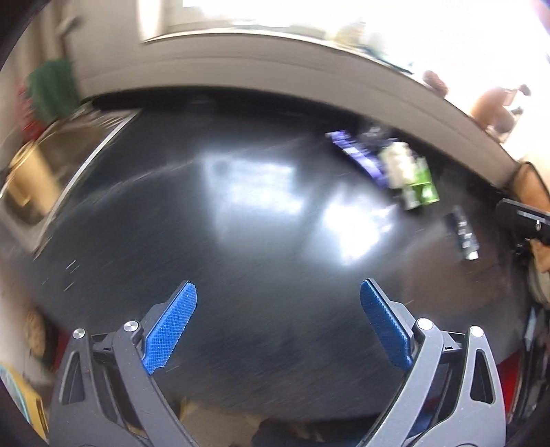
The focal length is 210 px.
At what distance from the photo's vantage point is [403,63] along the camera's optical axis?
0.941ft

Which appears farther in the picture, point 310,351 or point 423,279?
point 423,279

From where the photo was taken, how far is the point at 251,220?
0.832 ft

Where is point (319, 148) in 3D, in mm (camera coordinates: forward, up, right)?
(353, 133, 79)

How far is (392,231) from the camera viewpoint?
27.5 centimetres

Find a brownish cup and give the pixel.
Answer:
(24,179)

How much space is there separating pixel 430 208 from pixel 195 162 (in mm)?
421

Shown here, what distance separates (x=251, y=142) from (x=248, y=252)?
7.81 inches

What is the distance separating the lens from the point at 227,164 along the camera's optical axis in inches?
11.84

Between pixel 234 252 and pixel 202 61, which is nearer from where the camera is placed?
pixel 234 252

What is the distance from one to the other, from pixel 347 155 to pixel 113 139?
469 millimetres

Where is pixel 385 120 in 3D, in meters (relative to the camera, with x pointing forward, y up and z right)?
(0.386, 0.230, 0.247)

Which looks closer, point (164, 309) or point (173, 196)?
point (164, 309)

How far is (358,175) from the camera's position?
1.076ft

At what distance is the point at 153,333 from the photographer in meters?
0.064

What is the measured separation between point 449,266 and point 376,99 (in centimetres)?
35.3

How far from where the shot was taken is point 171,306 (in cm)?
8.3

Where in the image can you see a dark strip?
[464, 234]

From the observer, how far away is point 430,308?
8.48 inches
